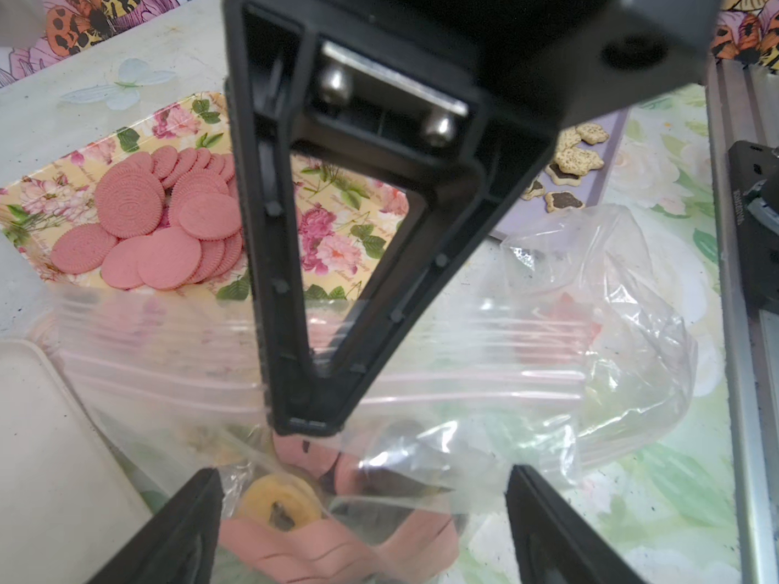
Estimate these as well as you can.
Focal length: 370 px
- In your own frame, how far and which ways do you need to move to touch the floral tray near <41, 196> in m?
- 0.269 m left, 0.009 m up and 0.238 m forward, relative to the hand.
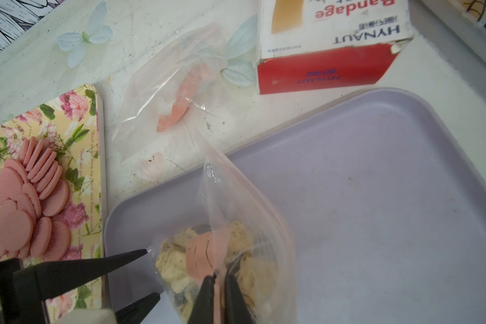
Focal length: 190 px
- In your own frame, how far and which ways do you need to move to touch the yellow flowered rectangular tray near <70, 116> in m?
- 0.216 m left, 0.039 m up and 0.215 m forward, relative to the hand.
